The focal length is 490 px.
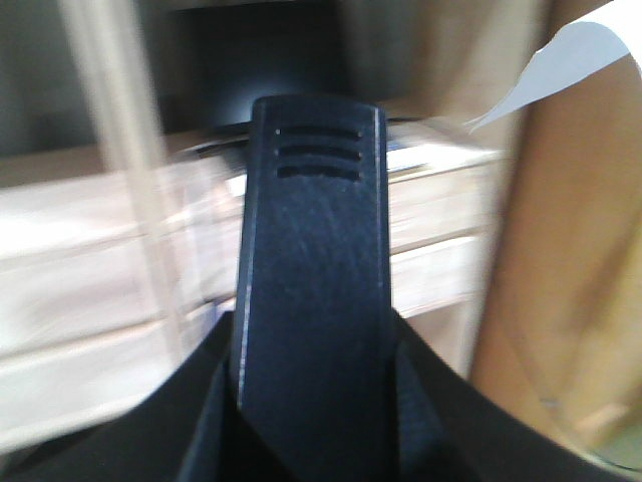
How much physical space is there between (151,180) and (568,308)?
803mm

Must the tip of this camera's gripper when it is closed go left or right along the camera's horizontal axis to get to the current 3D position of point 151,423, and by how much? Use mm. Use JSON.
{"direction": "left", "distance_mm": 23}

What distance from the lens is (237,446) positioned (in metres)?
0.10

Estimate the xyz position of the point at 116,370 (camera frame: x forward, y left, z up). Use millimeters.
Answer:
(641, 246, -195)

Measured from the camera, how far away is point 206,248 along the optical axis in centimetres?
70.7

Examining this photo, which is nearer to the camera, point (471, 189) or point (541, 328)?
point (471, 189)

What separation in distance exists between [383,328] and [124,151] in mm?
550

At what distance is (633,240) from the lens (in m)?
0.80

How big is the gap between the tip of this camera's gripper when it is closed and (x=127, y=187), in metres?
0.56

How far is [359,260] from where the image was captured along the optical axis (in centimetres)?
10.5

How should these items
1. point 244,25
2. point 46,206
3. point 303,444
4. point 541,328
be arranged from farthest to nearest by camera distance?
point 541,328 > point 244,25 > point 46,206 > point 303,444

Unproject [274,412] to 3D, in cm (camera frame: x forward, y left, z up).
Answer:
(9.3, 0.6, -3.6)

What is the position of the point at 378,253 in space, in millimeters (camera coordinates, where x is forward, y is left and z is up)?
(106, -15, -7)

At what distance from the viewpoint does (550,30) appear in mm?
754

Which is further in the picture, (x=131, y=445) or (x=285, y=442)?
(x=285, y=442)

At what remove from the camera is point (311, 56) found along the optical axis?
90.5cm

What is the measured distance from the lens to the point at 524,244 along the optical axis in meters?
0.98

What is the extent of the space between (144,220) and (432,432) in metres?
0.61

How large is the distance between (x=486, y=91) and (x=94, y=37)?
0.63m

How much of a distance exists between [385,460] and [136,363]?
2.021 ft

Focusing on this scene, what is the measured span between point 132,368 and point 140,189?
9.19 inches

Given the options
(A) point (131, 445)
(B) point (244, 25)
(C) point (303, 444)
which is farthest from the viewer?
(B) point (244, 25)

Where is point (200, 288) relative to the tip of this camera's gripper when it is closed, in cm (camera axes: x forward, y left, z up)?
(61.8, 16.1, -7.4)

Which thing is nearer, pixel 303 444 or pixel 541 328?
pixel 303 444

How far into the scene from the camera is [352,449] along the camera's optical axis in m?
0.09

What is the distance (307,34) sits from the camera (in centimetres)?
90.2

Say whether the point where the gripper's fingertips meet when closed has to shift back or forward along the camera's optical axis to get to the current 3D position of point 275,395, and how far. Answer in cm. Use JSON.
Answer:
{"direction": "back", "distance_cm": 2.8}
